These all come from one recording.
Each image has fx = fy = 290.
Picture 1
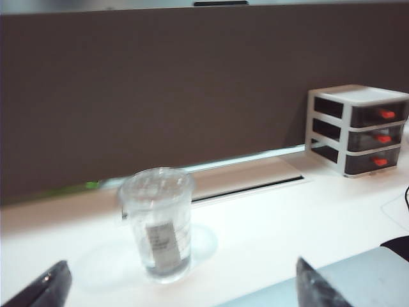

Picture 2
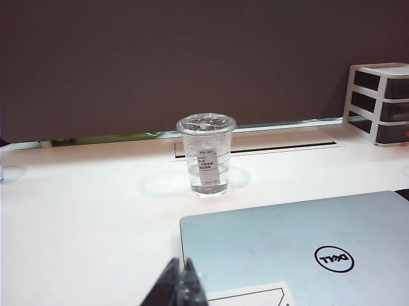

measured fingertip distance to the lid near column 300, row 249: 27 centimetres
